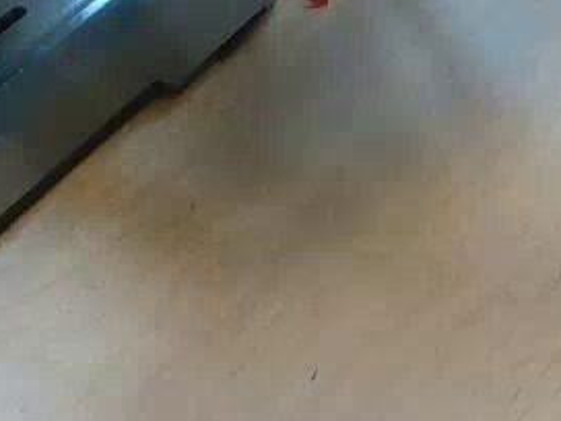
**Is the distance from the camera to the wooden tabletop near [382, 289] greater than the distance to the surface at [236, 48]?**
No

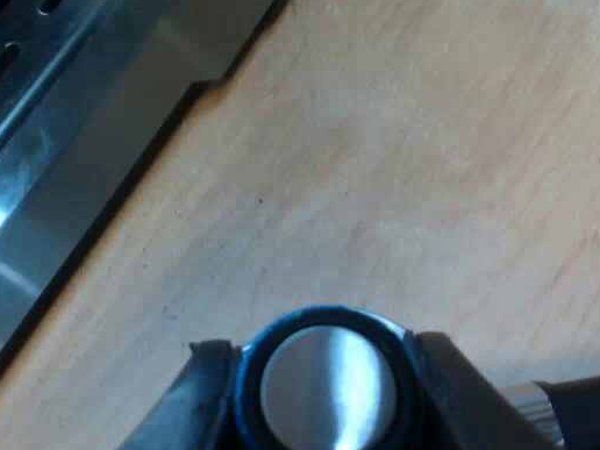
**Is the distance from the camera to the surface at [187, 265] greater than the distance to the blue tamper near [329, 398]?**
Yes

